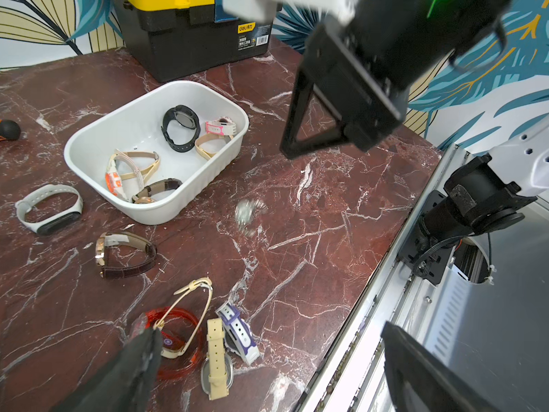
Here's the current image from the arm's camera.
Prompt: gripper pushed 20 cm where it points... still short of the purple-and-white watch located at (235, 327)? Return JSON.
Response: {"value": false}

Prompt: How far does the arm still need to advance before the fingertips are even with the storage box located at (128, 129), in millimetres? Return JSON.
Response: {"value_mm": 318}

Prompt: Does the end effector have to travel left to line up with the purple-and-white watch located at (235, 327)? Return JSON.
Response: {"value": true}

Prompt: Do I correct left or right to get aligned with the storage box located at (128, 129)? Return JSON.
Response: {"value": "left"}

